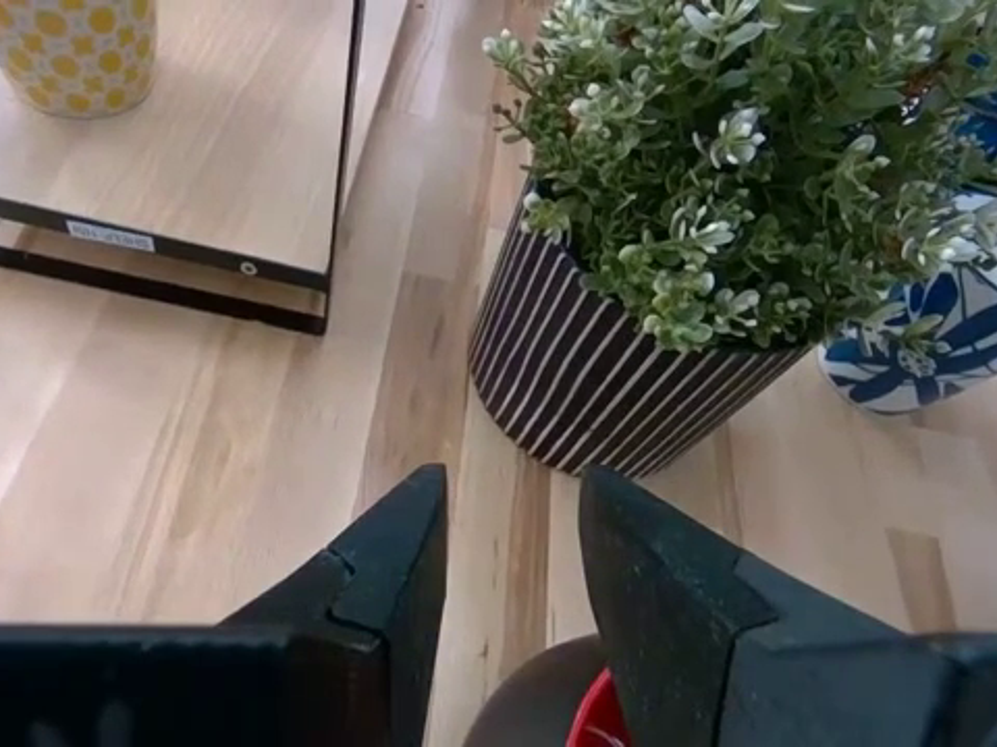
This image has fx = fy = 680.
Input: To reach the potted plant @ (759, 156), does the yellow-dotted mug @ (71, 48) need to go left or right, judging by the image?
A: left
B: right
Output: B
Input: The potted plant @ (759, 156) stays put; to reach it, must the yellow-dotted mug @ (71, 48) move farther from the camera or closer to it?
A: farther
B: closer
Output: B
Input: down or up in the image to bring the gripper closer to the potted plant @ (759, 156)?
A: down
B: up
Output: B
Input: Which way in the image should the gripper move, vertically, to back off from the yellow-dotted mug @ (71, 48)? Select up or down.
A: up
B: down
Output: B
